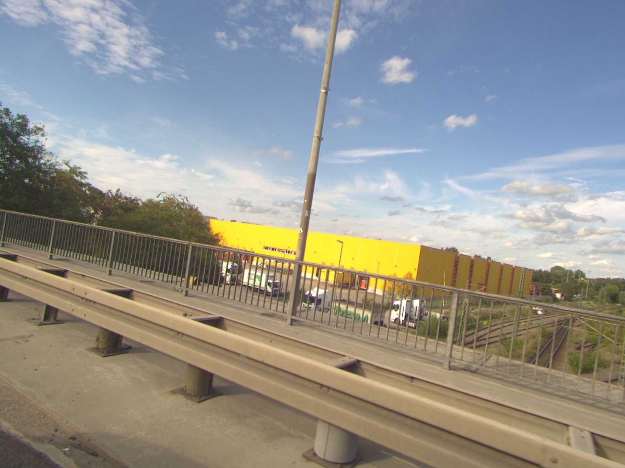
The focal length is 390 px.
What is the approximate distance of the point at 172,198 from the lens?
1789 inches

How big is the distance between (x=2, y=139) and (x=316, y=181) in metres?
30.5

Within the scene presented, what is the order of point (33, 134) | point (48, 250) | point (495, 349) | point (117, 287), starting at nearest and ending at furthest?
point (117, 287) → point (48, 250) → point (33, 134) → point (495, 349)

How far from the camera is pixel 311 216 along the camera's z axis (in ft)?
21.2

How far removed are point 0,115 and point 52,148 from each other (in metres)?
3.78

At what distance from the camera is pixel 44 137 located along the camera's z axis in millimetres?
30387

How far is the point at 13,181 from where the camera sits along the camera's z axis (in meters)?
29.4

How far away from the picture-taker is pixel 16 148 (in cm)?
2772

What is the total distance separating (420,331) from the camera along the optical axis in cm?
5241

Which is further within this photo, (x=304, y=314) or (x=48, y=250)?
(x=304, y=314)

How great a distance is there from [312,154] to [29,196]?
28173 millimetres

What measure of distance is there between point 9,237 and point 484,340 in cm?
5680

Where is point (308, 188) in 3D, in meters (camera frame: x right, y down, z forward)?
(-0.06, -0.71, 6.43)

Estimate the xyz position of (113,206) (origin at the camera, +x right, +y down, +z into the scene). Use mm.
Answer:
(-20060, -2661, 40785)

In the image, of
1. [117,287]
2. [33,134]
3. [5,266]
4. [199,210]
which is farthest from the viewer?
[199,210]

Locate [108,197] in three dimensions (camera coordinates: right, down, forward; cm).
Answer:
(-2038, -356, 4046)

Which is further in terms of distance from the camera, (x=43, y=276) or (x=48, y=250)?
(x=48, y=250)

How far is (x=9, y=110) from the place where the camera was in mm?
28213

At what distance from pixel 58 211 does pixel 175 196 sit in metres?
17.0

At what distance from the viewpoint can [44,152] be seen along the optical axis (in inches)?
1123

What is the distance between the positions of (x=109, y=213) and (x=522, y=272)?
52324mm

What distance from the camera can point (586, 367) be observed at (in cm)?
4355
